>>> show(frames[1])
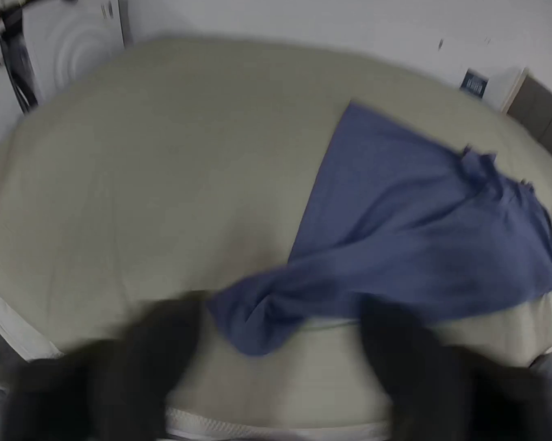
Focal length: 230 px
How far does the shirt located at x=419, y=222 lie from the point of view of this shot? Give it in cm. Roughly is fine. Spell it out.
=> twenty-five centimetres
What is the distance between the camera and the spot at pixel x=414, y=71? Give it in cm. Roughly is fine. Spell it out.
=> seventy-five centimetres
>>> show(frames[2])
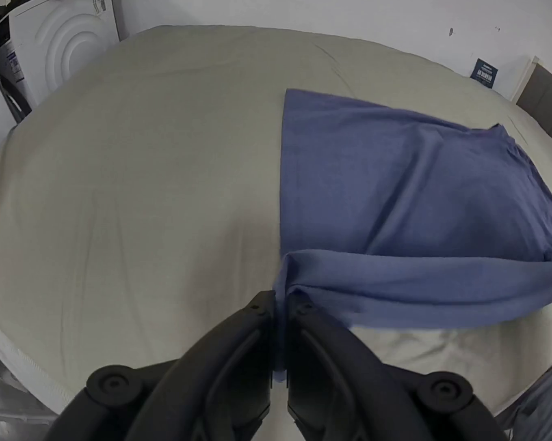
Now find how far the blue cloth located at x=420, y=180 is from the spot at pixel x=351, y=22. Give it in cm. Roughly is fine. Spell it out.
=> eighty-nine centimetres
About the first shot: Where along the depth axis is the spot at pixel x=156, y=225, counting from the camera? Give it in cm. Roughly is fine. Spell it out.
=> twenty-two centimetres
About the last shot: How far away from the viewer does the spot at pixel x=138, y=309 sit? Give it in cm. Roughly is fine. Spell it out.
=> eighteen centimetres
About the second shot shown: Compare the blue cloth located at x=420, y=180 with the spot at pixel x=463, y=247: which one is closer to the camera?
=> the spot at pixel x=463, y=247
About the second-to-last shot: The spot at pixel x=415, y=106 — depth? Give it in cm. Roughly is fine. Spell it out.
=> forty-seven centimetres
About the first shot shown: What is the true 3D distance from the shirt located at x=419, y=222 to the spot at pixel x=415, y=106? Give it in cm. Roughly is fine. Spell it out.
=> forty-one centimetres
